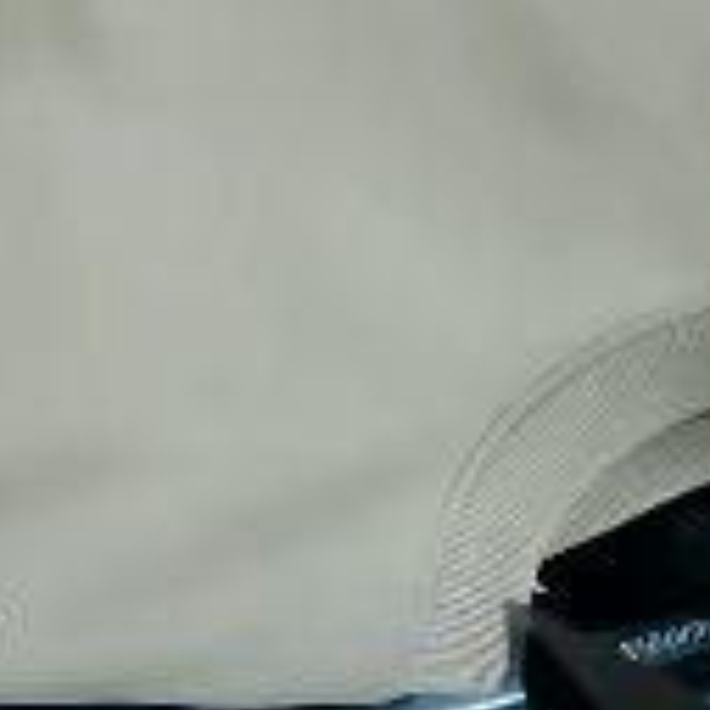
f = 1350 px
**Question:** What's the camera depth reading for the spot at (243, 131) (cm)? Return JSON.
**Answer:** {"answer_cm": 28.1}

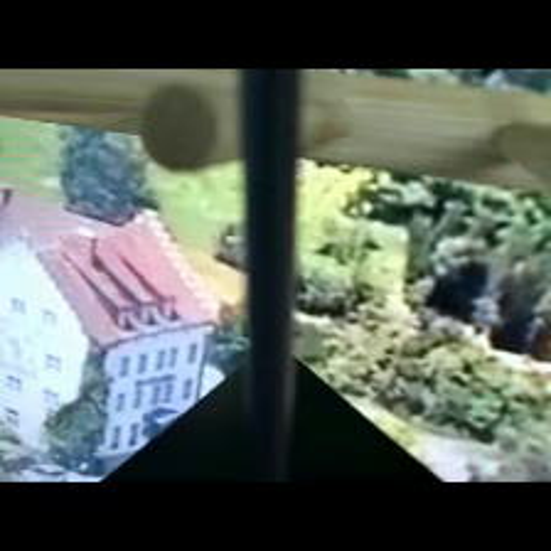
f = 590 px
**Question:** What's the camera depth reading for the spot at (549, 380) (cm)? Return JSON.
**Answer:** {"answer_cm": 14.5}

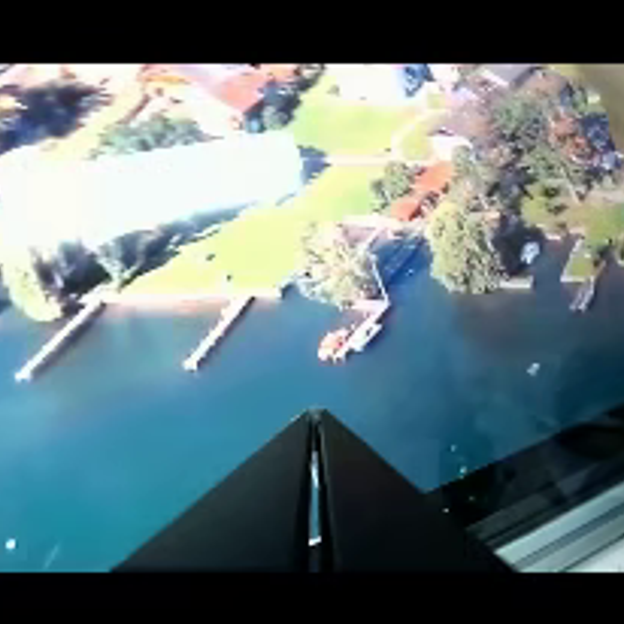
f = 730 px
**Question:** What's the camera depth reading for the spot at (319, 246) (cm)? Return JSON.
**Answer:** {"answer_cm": 51.9}

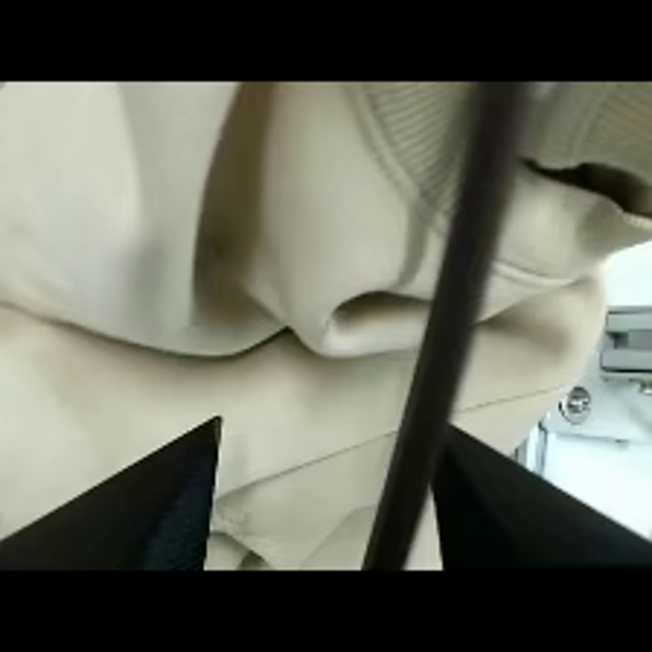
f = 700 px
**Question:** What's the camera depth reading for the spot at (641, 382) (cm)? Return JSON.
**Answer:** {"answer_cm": 36.1}

